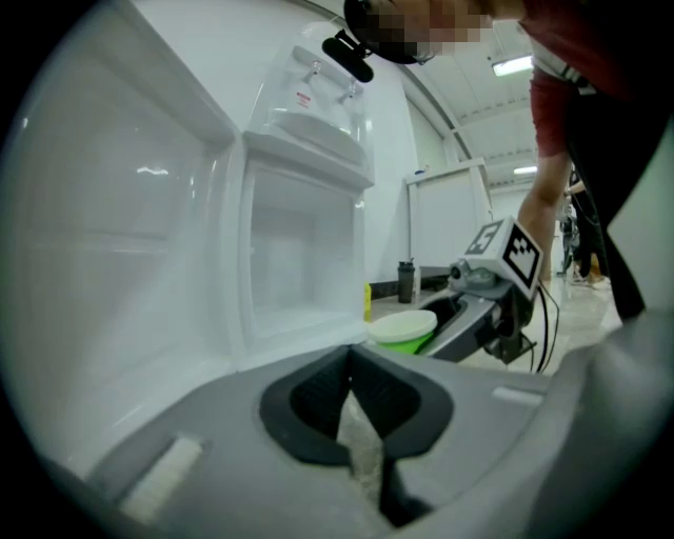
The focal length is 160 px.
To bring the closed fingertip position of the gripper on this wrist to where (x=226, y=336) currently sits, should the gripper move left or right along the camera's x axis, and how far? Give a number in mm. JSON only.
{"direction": "left", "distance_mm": 169}

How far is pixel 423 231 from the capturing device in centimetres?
98.9

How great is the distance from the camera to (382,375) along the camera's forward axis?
0.068m

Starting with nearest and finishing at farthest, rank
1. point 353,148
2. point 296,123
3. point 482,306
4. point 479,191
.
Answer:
point 482,306 < point 296,123 < point 353,148 < point 479,191

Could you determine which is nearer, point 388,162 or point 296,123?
point 296,123

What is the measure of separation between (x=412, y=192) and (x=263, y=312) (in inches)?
46.04

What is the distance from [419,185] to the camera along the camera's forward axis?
100.1 cm

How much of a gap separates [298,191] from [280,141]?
4.95 inches

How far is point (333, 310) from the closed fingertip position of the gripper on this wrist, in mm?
307

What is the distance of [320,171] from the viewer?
0.310 m

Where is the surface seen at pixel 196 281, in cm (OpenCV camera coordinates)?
(-18.3, 1.7, 15.5)

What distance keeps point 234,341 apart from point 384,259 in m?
0.838

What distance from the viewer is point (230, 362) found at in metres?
0.176

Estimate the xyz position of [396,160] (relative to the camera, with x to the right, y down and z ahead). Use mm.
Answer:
(380, -773, 983)

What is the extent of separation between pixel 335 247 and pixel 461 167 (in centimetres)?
105.0

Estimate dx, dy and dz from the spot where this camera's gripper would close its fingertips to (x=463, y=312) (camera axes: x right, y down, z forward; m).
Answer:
(0.108, -0.011, 0.019)

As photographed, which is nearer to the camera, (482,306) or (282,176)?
(482,306)

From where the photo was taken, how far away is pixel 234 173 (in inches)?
7.39

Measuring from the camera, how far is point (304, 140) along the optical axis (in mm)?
241

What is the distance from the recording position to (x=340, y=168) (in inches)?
12.64

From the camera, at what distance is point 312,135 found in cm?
24.2

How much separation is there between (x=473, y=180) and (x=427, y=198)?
32.7cm

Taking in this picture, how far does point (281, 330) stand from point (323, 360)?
23.6 cm

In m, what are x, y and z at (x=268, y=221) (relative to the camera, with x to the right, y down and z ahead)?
(-0.205, -0.126, 0.398)

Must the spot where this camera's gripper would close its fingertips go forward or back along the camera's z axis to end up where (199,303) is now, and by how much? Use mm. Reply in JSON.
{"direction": "forward", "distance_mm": 46}

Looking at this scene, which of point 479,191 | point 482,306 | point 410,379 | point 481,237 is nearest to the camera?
point 410,379

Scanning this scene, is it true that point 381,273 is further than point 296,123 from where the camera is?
Yes
